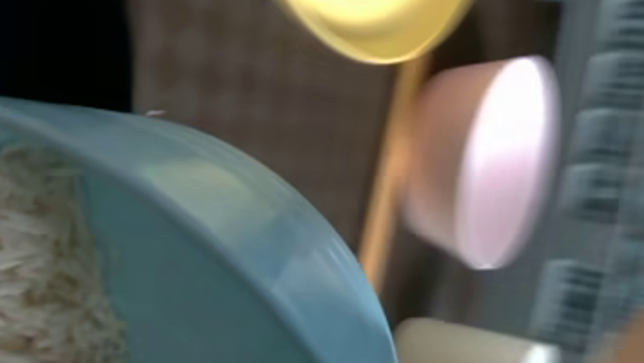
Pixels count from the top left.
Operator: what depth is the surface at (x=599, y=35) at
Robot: 39.7 cm
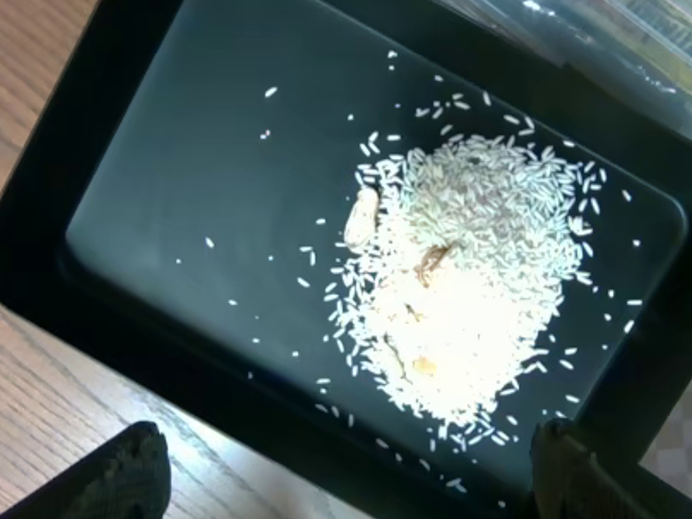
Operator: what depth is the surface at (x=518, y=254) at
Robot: 24.6 cm
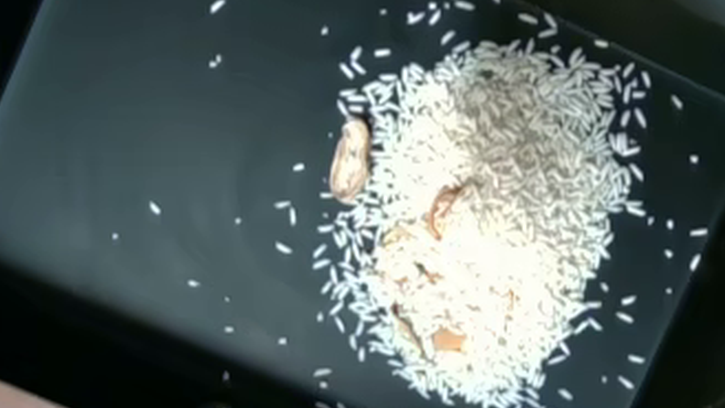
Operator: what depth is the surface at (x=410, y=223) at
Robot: 25.0 cm
